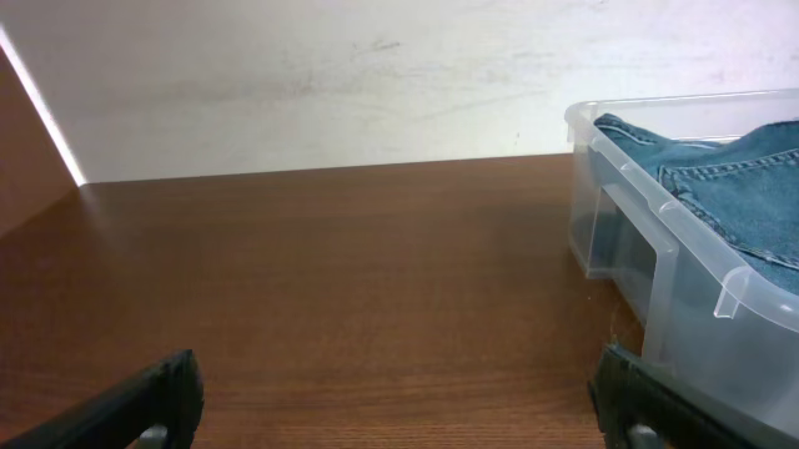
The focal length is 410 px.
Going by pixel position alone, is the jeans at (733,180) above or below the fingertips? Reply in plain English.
In the image, the jeans at (733,180) is above the fingertips.
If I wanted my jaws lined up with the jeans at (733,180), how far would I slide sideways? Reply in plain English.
The side offset from the fingertips to the jeans works out to 24.7 centimeters to the right.
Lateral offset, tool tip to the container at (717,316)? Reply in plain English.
The side-to-side move that centers the gripper on the container is 14.2 centimeters to the right.
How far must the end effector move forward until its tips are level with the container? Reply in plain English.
Looking down the gripper's axis, the fingertips are behind the container by 7.2 centimeters.
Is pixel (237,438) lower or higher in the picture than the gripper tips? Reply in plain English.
Pixel (237,438) is lower in the picture.
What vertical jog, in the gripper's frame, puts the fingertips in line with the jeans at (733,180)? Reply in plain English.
For the arm to point straight at the jeans at (733,180), its up/down shift in the tool frame is 2.9 centimeters down.
